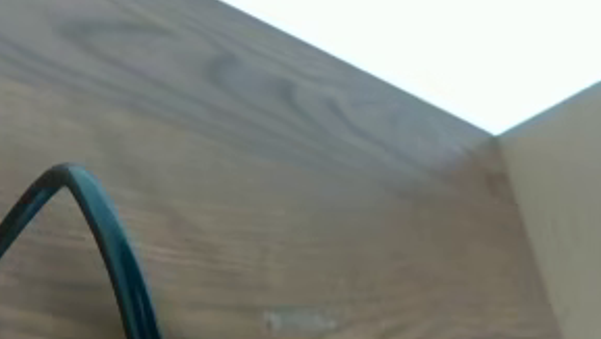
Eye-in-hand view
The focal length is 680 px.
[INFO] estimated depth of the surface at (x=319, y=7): 70.0 cm
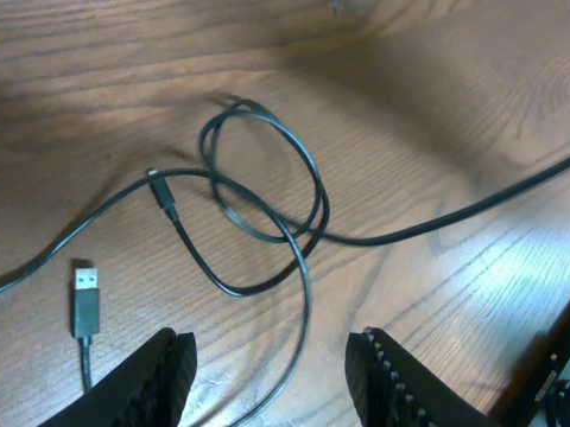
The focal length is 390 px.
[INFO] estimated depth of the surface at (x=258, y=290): 28.3 cm
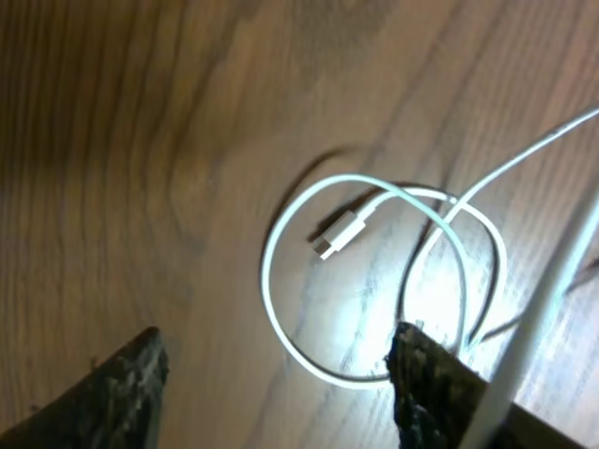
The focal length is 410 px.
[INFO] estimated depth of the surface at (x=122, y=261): 17.4 cm
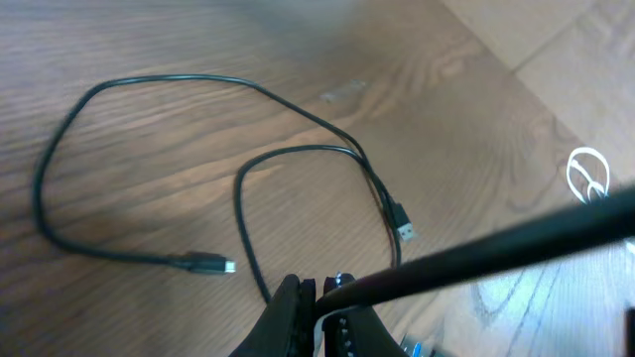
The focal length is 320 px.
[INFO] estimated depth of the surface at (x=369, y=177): 31.3 cm
